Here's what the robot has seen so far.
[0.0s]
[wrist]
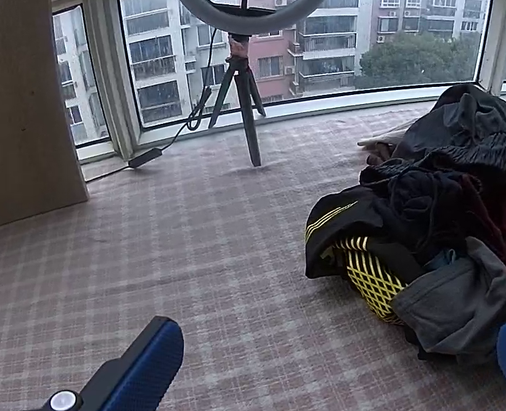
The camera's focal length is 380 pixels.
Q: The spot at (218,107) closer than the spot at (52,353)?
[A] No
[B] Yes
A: [A] No
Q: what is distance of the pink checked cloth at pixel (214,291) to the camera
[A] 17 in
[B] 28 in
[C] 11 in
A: [A] 17 in
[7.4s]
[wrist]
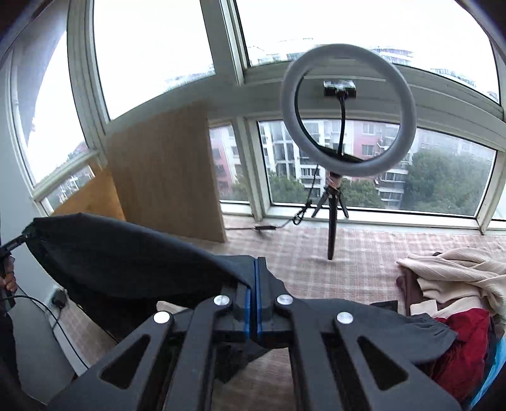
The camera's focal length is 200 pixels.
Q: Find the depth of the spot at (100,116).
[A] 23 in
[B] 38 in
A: [A] 23 in
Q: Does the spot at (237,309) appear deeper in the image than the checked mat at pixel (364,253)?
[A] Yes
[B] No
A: [B] No
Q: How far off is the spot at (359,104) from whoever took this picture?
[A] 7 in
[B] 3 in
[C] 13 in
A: [C] 13 in
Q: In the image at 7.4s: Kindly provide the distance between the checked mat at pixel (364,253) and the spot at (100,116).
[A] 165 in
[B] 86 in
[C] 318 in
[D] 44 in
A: [D] 44 in
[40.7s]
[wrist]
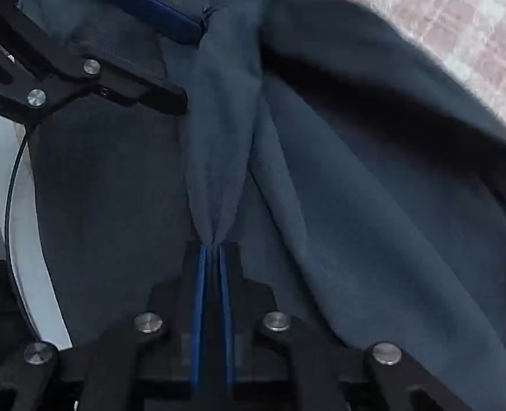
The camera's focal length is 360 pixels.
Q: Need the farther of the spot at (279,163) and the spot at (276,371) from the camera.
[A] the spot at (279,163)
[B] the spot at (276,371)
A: [A] the spot at (279,163)
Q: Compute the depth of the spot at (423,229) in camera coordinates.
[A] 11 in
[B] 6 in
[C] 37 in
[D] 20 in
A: [B] 6 in
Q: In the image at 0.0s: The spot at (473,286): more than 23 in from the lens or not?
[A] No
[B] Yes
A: [A] No
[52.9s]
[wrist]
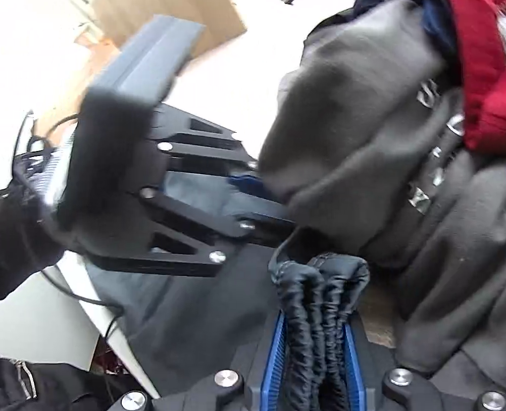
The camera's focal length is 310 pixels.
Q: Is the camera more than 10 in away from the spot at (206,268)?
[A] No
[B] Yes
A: [A] No
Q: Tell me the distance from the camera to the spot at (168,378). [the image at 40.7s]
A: 3 in
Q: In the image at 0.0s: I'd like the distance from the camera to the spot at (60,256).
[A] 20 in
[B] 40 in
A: [A] 20 in
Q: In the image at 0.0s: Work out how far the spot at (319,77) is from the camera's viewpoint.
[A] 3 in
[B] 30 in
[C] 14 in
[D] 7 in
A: [B] 30 in
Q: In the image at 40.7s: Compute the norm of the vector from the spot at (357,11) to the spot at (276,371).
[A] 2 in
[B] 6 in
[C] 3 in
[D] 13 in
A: [B] 6 in
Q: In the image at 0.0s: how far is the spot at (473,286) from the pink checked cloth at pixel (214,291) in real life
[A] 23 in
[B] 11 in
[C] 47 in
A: [B] 11 in
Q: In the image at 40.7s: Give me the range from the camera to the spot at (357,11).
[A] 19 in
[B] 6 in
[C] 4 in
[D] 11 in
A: [B] 6 in
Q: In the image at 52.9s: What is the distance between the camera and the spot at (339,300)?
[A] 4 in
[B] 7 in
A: [A] 4 in
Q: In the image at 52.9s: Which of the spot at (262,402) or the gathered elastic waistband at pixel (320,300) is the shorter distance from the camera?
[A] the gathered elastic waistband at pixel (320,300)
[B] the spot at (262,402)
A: [B] the spot at (262,402)
